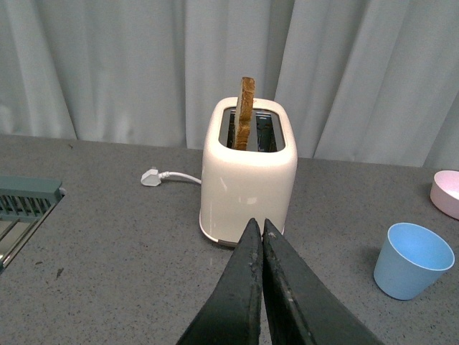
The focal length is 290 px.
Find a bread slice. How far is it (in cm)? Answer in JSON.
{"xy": [244, 107], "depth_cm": 34.5}
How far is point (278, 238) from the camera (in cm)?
8.6
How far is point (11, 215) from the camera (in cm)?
54.0
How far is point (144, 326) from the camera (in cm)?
33.9
